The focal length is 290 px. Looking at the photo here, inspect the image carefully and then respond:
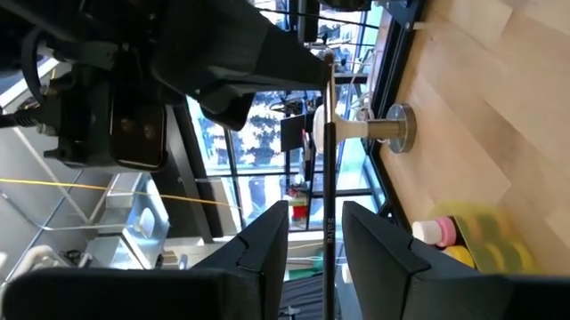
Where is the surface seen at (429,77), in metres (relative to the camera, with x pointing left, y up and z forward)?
(-0.231, 0.139, 0.467)

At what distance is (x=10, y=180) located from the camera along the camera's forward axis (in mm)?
2189

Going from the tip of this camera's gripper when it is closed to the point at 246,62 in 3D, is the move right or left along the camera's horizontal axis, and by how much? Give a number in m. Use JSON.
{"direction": "left", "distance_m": 0.030}

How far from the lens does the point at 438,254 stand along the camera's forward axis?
66 mm

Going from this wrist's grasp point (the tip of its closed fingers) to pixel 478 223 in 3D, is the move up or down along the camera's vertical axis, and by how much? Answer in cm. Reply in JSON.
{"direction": "down", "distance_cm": 4.7}

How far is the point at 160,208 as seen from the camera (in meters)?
3.81

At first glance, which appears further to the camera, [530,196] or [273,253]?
[530,196]

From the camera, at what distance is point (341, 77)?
6.969 ft

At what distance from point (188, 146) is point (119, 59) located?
3823mm

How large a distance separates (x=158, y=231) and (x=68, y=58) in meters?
4.04

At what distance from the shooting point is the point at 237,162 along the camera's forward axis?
4028 mm

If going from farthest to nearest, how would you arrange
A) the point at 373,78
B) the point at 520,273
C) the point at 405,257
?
1. the point at 373,78
2. the point at 520,273
3. the point at 405,257

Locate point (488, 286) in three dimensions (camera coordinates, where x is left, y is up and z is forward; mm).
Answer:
(-27, -17, 38)

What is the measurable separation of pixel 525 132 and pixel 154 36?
350 mm

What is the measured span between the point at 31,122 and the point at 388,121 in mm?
523

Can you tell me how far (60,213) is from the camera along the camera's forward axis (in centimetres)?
263.1

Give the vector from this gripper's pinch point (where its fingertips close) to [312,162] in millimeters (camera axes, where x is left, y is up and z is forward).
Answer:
(-178, 24, 2117)

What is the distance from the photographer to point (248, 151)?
12.926 ft

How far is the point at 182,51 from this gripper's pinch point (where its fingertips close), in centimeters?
9.5

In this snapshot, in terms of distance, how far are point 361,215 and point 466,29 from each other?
405mm

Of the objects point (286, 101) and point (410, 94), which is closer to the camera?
point (410, 94)

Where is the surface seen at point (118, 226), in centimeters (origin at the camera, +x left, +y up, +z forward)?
(176.7, -66.5, 299.4)

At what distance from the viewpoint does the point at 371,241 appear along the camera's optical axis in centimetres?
7.7

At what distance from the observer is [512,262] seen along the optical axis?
0.29 m

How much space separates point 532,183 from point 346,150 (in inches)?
144.28

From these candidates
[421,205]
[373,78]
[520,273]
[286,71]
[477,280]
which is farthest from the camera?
[373,78]

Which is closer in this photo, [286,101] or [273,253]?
[273,253]
